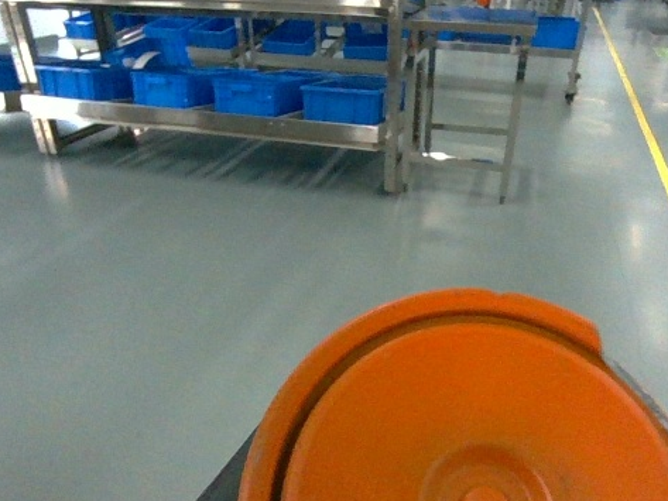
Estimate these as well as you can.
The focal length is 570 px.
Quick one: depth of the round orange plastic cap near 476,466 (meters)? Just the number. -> 0.069
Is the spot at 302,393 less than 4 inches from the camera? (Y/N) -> Y
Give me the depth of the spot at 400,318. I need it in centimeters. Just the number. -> 7.0
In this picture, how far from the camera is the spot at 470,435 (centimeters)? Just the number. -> 6.9
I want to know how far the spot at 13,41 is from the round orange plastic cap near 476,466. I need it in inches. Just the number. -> 133.8
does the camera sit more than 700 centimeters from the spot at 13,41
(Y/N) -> N
